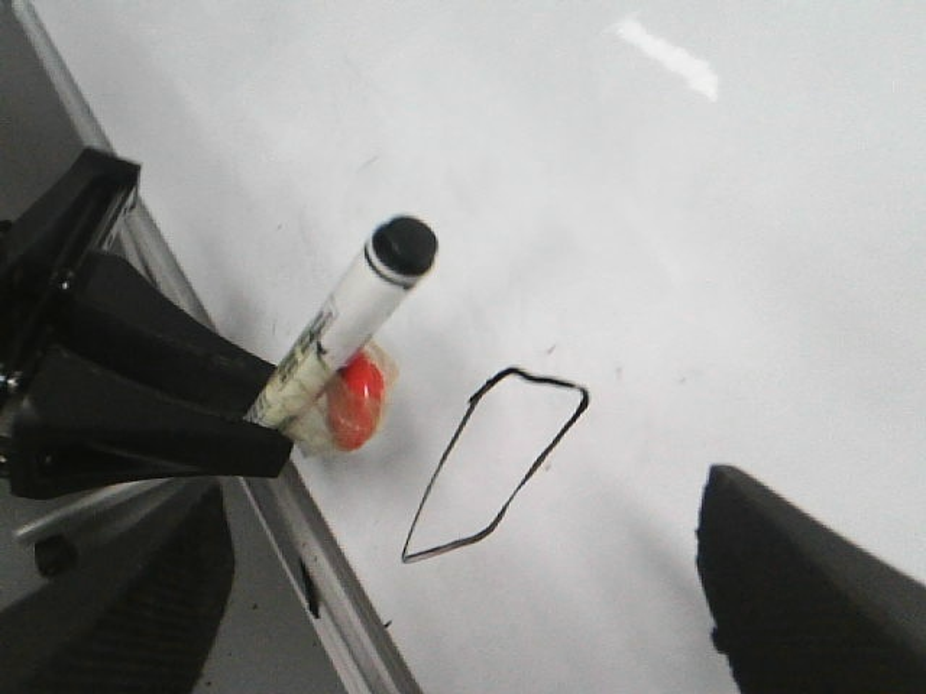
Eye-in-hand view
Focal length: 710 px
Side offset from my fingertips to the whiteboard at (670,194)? Right 5.9 centimetres.
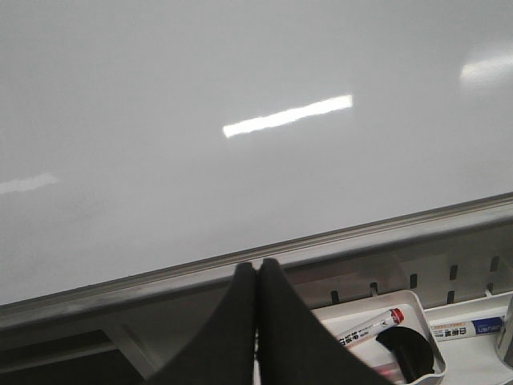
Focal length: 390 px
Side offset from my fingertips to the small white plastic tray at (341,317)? Right 8.8 centimetres.
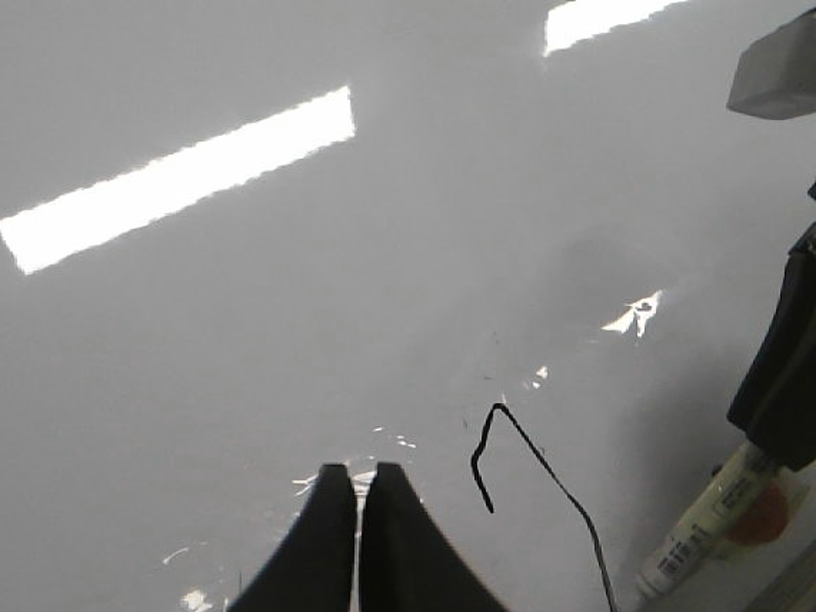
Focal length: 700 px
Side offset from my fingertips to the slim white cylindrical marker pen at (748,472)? Right 14.6 centimetres.
